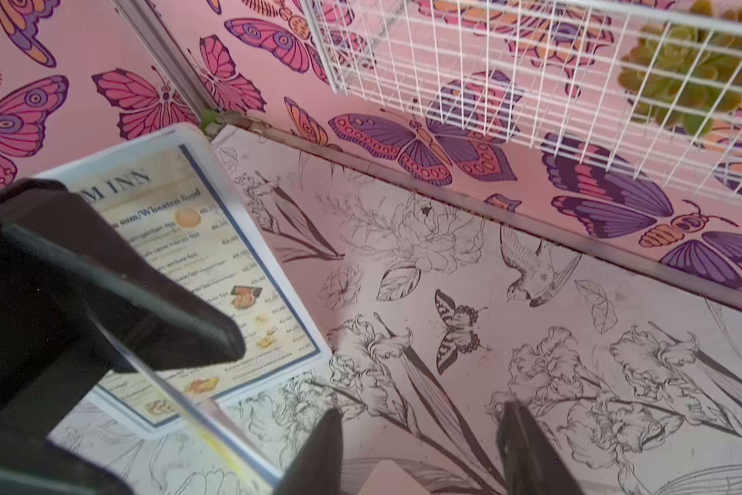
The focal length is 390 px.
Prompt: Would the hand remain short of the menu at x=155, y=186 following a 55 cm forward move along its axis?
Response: No

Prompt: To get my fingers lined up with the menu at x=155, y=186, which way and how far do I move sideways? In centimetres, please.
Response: left 21.7

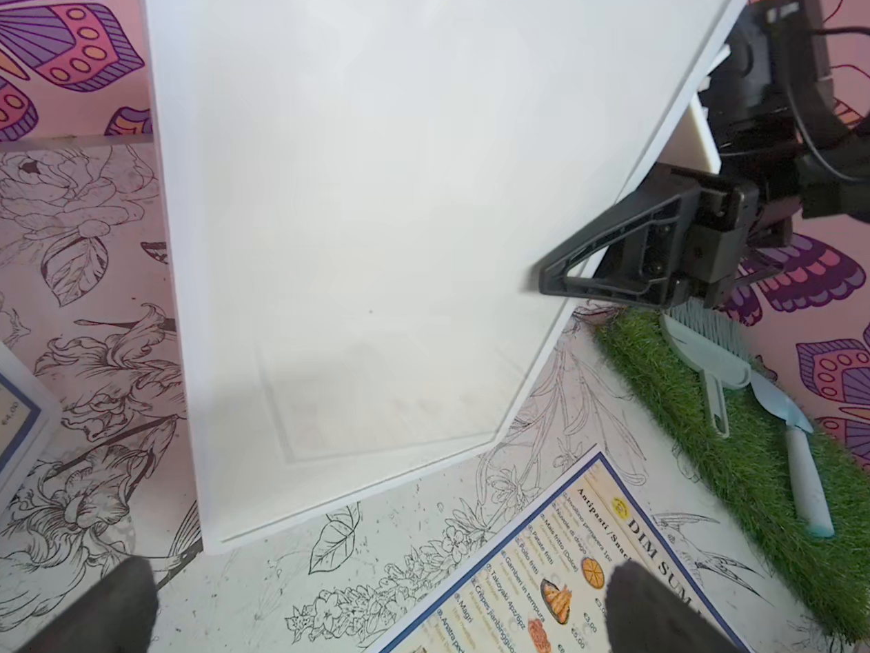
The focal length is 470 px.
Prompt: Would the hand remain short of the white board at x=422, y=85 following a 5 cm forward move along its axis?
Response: Yes

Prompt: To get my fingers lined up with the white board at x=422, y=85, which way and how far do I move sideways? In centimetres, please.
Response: right 1.3

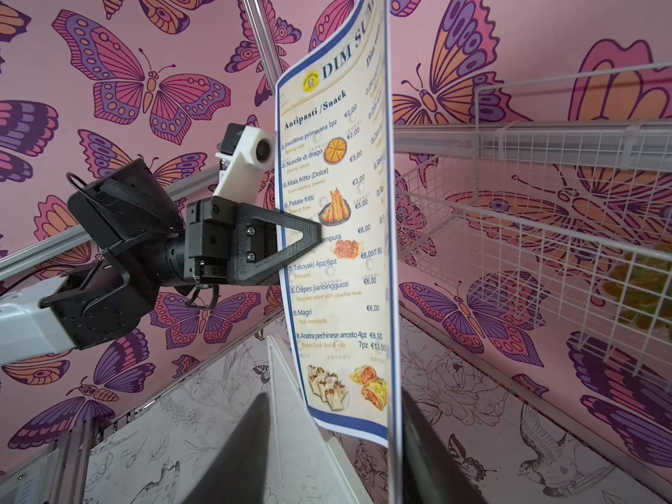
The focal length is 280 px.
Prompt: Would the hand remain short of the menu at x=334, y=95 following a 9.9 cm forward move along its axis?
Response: Yes

